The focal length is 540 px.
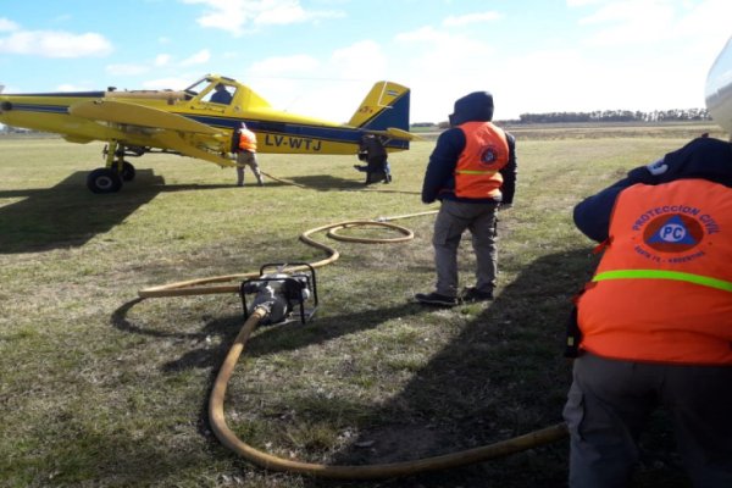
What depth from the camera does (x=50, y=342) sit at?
167 inches

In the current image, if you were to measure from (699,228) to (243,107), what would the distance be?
1378cm

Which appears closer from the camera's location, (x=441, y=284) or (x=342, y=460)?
(x=342, y=460)

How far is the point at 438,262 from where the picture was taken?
4973 mm

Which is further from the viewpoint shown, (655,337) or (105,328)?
(105,328)

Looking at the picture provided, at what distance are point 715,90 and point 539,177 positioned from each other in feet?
40.7

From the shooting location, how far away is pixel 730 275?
1.75 m

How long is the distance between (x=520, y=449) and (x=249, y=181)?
14.1 metres

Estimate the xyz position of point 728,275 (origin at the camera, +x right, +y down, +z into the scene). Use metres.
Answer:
(1.19, 0.10, 1.75)

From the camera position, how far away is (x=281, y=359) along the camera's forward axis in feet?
12.8

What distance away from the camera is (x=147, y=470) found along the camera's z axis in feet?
8.77

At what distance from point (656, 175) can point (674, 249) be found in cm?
40

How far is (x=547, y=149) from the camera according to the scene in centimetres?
3027

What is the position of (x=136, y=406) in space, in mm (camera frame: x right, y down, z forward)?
(-1414, 1001, 3291)

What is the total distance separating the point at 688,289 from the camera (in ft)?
5.75

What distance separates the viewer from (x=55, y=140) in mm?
63188

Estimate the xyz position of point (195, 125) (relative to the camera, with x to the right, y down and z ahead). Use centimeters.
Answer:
(-364, -254, 1144)

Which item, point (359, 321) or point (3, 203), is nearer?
point (359, 321)

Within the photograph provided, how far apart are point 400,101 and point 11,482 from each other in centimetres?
1611

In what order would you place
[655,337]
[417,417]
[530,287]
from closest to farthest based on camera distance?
[655,337]
[417,417]
[530,287]

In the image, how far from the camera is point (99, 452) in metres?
2.84

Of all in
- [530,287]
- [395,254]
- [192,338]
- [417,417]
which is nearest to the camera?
[417,417]

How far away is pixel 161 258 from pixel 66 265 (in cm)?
109
